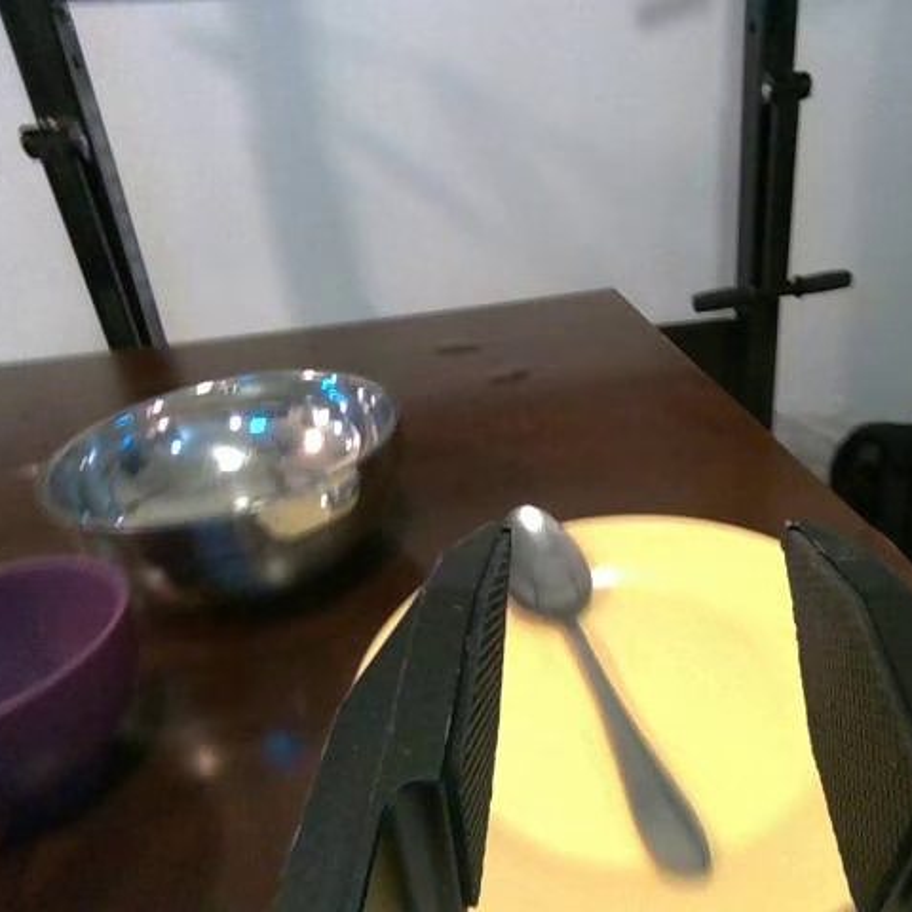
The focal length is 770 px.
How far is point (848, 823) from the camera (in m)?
0.08
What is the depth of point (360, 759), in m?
0.07
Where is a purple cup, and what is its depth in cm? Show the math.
Location: (46, 637)
Opposite edges: (47, 557), (47, 798)
Span in pixels = 798 − 557 = 241 px
Physical span ≈ 8.7 cm
Depth = focal length × physical span / span in pixels = 770 × 8.7 / 241 = 27.8 cm
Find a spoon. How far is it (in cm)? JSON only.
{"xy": [550, 570], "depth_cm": 32.9}
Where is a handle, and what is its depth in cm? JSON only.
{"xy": [671, 831], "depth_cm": 23.1}
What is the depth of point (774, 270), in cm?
103.2
